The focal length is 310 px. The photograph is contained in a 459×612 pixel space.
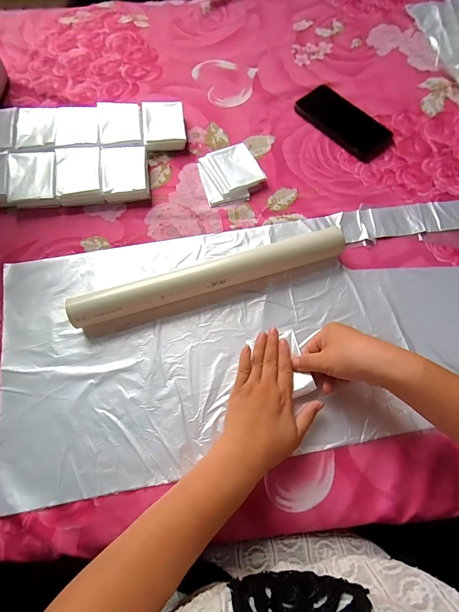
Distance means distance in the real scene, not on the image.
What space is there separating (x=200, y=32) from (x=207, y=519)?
788 mm

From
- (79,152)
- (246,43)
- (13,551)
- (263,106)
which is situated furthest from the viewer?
(246,43)

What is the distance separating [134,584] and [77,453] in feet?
0.508

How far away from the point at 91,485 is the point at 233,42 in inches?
29.65

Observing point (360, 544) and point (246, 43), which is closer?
point (360, 544)

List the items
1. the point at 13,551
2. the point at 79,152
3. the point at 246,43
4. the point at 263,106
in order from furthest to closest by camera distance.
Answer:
the point at 246,43
the point at 263,106
the point at 79,152
the point at 13,551

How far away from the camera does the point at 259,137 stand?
515 millimetres

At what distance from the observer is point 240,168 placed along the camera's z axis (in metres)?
0.477

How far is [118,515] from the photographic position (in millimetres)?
329

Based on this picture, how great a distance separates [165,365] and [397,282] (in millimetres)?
323

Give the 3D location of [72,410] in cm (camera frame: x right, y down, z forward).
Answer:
(-18.3, 12.2, 36.5)

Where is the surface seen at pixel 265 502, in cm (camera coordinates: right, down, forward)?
(3.8, 21.1, 33.6)

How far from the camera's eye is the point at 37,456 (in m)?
0.347

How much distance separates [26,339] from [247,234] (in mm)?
322

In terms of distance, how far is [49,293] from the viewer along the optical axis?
41.1 centimetres

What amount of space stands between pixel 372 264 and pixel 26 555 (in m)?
0.526

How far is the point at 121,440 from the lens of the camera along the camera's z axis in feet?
1.171

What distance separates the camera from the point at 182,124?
1.634 feet

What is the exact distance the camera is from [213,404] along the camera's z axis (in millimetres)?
370

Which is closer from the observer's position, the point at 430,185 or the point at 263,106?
the point at 430,185

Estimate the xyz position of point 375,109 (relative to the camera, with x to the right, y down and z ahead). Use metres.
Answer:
(0.251, -0.337, 0.538)

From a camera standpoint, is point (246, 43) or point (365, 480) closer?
point (365, 480)

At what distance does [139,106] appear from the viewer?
0.509 meters
